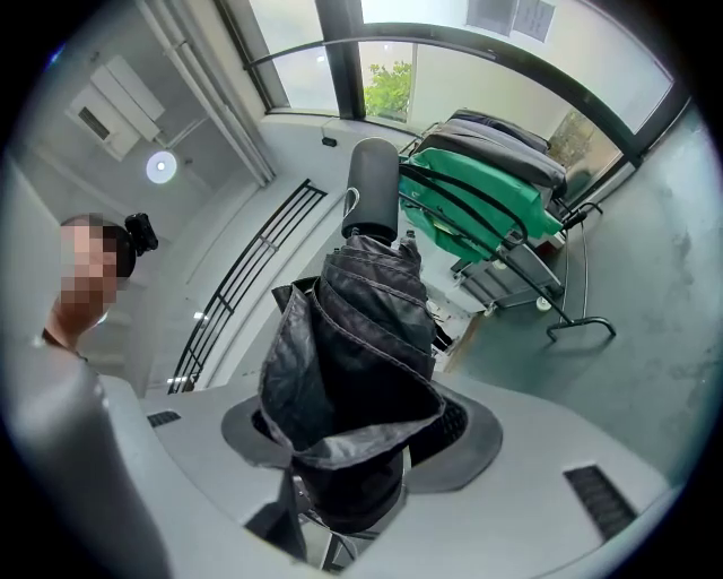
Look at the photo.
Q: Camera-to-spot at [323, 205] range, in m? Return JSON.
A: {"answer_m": 2.44}
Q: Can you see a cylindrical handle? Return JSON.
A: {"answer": true}
